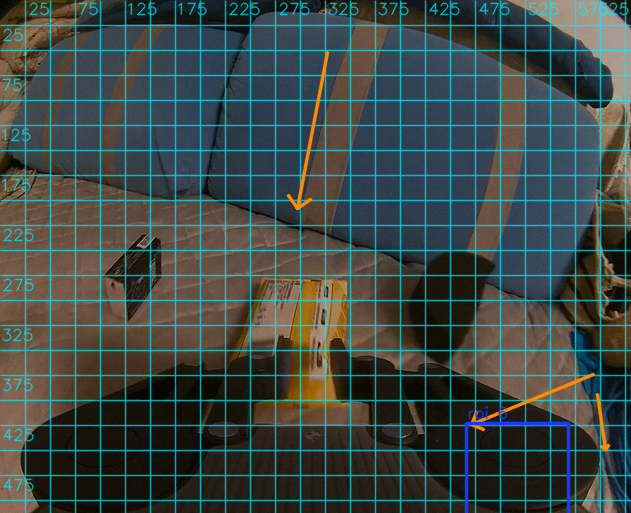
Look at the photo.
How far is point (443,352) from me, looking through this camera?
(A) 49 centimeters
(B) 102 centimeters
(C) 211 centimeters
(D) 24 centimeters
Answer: D
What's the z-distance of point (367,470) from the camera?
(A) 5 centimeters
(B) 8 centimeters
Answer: A
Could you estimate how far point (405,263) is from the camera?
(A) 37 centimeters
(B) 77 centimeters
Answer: A
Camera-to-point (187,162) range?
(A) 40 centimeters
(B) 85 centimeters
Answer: A
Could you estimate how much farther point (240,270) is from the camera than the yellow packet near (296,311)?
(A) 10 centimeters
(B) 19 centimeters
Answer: A
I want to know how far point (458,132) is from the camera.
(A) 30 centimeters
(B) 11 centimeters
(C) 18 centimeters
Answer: A
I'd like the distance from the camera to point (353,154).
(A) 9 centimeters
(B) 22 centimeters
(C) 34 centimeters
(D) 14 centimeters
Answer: C
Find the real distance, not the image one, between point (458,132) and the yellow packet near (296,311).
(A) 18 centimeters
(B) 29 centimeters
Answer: B
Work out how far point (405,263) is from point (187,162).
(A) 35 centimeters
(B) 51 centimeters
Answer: A
